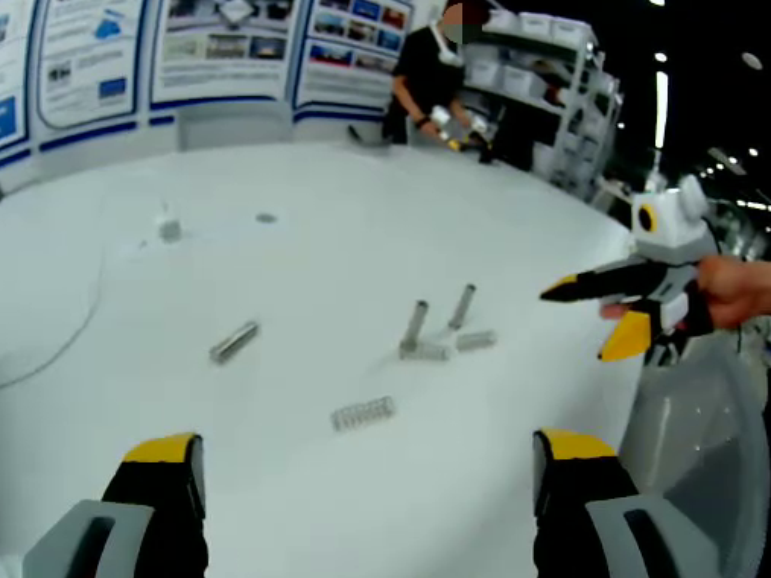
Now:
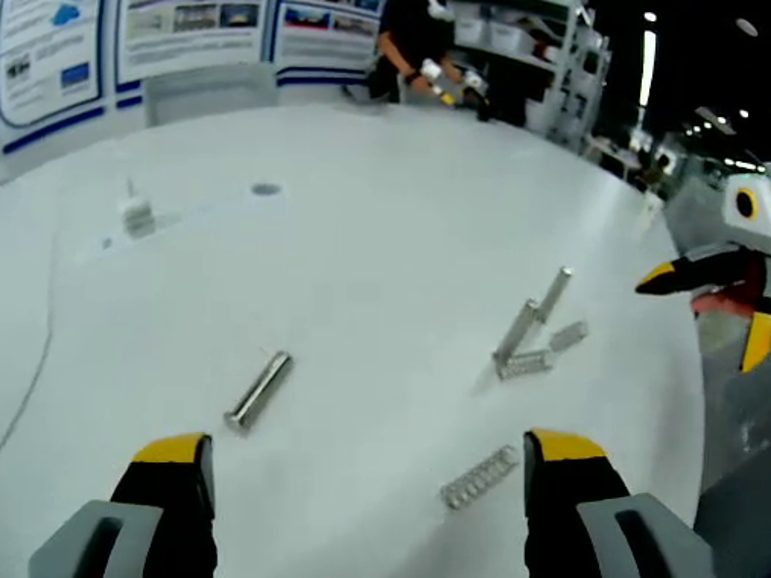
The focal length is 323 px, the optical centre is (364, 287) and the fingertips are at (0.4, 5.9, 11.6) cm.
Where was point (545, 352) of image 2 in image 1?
[446, 347]
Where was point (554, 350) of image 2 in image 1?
[457, 347]
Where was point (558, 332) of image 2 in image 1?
[466, 335]
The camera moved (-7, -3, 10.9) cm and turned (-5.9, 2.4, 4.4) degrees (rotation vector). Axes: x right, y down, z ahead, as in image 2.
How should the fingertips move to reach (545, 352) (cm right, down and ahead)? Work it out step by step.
Same point in image 1: (446, 347)
Lens distortion: too large to triangulate
Depth by eye ≈ 22.8 cm
Right of the camera ≈ 14.6 cm
Down from the camera ≈ 5.2 cm
Offset = (right, down, depth) − fingertips = (14.6, 5.2, 22.8) − (0.4, 5.9, 11.6) = (14.2, -0.7, 11.2) cm
Between the fingers? no
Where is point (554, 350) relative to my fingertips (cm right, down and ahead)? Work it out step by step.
Same point in image 1: (457, 347)
Lens distortion: too large to triangulate
Depth by eye ≈ 24.2 cm
Right of the camera ≈ 16.5 cm
Down from the camera ≈ 5.5 cm
Offset = (right, down, depth) − fingertips = (16.5, 5.5, 24.2) − (0.4, 5.9, 11.6) = (16.1, -0.4, 12.6) cm
Between the fingers? no
